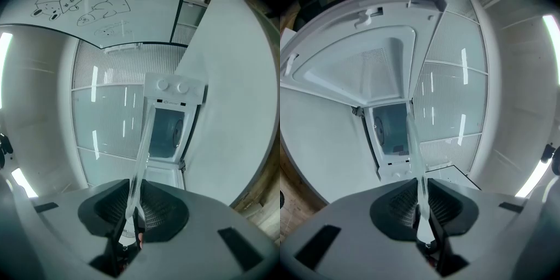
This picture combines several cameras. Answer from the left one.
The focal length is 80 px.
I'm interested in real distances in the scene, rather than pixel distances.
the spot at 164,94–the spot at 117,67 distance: 3.3 ft
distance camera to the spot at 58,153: 5.4 ft
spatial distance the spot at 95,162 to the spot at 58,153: 4.2 ft
